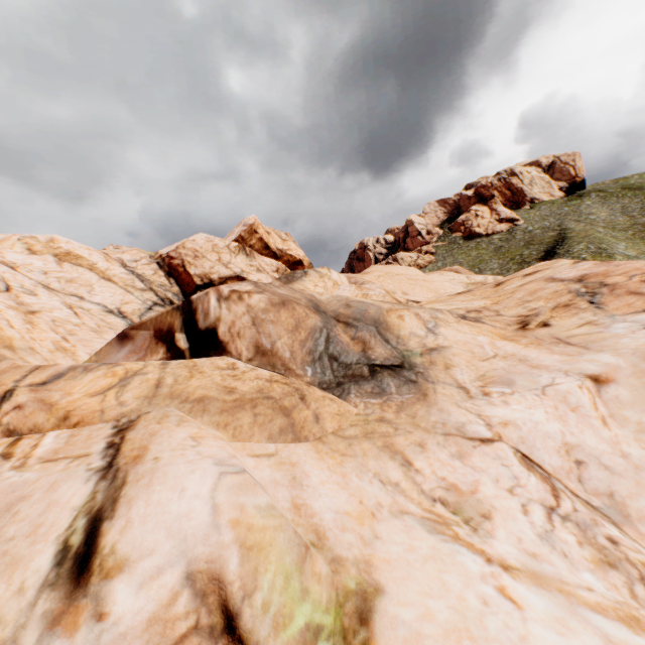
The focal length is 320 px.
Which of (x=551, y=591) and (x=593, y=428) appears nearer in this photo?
(x=551, y=591)

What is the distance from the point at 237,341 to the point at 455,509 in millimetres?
6581

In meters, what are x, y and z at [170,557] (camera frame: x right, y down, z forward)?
(-1.72, 2.67, 3.66)

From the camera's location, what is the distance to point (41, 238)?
16625 millimetres

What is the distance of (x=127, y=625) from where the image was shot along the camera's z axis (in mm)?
3156

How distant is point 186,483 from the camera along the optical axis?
14.3ft

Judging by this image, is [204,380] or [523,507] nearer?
[523,507]

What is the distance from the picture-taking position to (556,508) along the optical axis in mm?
5539

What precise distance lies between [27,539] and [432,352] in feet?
33.2

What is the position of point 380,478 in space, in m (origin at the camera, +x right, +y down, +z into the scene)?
(1.16, 3.11, 6.43)

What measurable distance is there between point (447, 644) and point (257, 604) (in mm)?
2082

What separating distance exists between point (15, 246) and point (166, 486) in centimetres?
1834

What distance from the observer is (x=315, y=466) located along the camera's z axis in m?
6.64

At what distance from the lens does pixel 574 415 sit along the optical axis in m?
7.54

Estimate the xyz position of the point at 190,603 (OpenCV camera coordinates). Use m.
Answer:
(-1.37, 2.93, 3.37)

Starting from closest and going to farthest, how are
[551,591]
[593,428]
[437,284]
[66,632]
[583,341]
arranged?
[66,632]
[551,591]
[593,428]
[583,341]
[437,284]

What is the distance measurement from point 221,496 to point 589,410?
834 cm

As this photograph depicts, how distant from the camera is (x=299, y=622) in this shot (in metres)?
3.72

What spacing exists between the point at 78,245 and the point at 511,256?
67.9 metres

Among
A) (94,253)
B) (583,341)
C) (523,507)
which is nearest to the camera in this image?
(523,507)

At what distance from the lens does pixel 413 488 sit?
6.15 m

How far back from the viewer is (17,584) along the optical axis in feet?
10.7

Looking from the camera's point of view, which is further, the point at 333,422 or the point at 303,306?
the point at 303,306
